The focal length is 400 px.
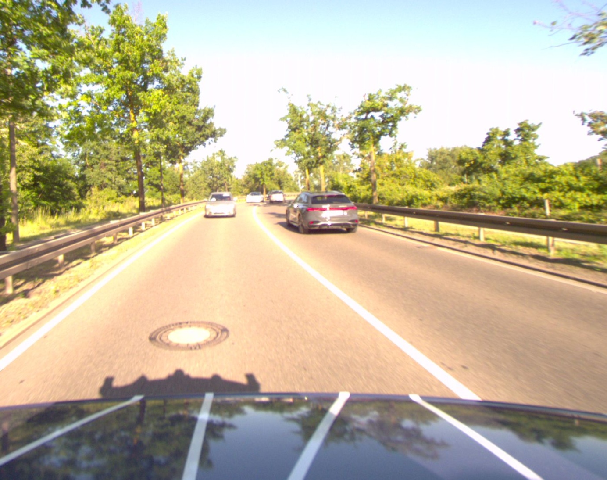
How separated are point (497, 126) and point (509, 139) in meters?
1.01

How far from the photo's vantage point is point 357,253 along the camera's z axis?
1042 centimetres

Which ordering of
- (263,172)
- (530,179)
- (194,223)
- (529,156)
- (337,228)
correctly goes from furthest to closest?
1. (263,172)
2. (529,156)
3. (194,223)
4. (530,179)
5. (337,228)

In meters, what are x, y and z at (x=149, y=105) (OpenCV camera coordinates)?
(-7.18, -6.23, 16.99)

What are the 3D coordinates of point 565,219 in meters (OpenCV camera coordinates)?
(7.20, -0.70, 13.61)

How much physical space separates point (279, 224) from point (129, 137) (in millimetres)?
8524

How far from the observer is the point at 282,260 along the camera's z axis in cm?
942

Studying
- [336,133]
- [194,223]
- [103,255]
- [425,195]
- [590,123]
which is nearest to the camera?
[103,255]

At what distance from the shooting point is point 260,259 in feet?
31.0

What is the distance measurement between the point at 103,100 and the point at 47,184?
1268 centimetres

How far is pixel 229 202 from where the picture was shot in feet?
75.5

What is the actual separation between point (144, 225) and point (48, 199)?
1484 cm

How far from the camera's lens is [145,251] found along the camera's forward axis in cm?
1047

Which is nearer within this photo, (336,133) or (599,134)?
(599,134)

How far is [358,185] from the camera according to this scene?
37.5 m

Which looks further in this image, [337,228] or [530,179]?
[530,179]

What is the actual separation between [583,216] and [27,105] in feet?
46.8

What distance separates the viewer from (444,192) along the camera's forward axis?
21899 millimetres

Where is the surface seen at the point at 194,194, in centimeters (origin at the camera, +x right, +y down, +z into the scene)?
(-1761, -719, 6135)

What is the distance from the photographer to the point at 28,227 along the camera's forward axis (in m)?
16.4

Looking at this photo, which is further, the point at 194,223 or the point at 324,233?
the point at 194,223

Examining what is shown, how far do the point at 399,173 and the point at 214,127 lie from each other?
15.4 meters

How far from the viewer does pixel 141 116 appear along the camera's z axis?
55.3ft
